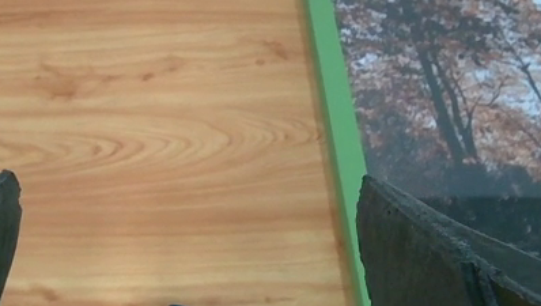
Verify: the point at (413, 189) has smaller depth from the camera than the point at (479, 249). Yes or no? no
